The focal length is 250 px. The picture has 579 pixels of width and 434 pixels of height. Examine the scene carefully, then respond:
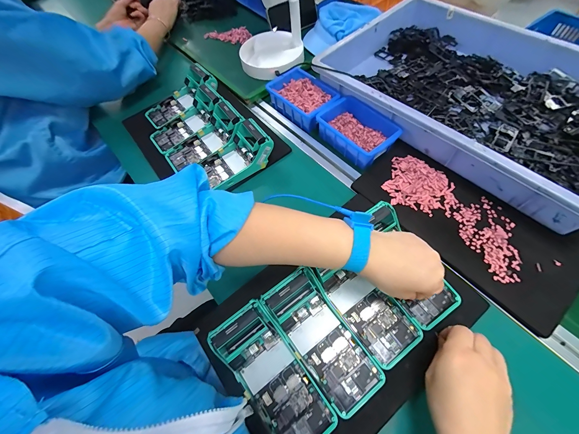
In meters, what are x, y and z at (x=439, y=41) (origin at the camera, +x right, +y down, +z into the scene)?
(0.352, -0.411, 0.596)

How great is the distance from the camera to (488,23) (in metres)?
0.546

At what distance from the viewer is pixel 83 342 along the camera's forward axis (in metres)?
0.176

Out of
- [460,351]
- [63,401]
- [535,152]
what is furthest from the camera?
[535,152]

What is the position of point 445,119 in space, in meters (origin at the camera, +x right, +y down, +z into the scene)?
(0.301, -0.189, 0.494)

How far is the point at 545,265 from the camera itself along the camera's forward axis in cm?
37.1

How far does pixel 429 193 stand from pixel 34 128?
2.533ft

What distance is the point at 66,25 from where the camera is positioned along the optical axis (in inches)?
17.33

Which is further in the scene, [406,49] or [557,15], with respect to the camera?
[557,15]

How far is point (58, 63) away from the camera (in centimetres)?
45.6

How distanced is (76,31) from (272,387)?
66.5cm

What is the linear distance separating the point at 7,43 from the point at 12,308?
1.668 ft

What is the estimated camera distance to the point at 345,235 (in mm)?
278

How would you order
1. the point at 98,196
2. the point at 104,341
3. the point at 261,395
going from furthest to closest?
the point at 261,395 → the point at 98,196 → the point at 104,341

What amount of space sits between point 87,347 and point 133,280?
0.174 ft

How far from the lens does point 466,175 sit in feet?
1.446

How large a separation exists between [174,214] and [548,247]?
51.9cm

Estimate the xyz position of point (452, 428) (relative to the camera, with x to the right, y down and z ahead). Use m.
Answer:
(0.154, 0.200, 0.242)

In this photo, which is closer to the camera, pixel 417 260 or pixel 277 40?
pixel 417 260

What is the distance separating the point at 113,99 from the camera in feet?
1.946

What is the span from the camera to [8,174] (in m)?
0.544

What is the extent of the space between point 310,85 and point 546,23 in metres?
1.441

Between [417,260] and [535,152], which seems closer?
[417,260]
